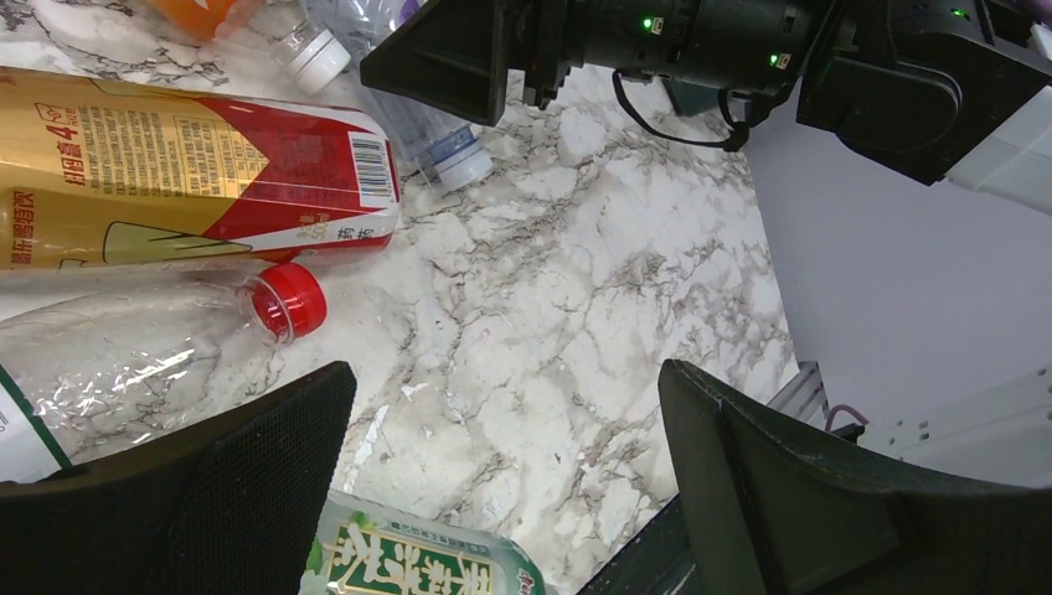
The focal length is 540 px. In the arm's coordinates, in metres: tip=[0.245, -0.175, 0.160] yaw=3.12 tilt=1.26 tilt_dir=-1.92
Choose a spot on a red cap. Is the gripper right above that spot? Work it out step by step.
Red cap: at (290, 279)
Spot straight below the gripper: (286, 400)
Gap right in the picture ≈ -0.021 m
Gap up in the picture ≈ 0.046 m
Picture right, in the arm's axes = (cos(yaw), sin(yaw)) = (cos(3.12), sin(3.12)) = (-1.000, 0.022)
Picture up, in the arm's axes = (-sin(yaw), cos(yaw)) = (-0.022, -1.000)
Move = gap right × picture right + gap up × picture up = -0.021 × (-1.000, 0.022) + 0.046 × (-0.022, -1.000) = (0.020, -0.046) m
New position = tip + move = (0.245, -0.175) + (0.020, -0.046) = (0.265, -0.221) m
Distance to move = √(0.020² + (-0.046)²) = 0.050 m
Lined up (within 0.02 m)? 0.050 ≥ 0.02, so no
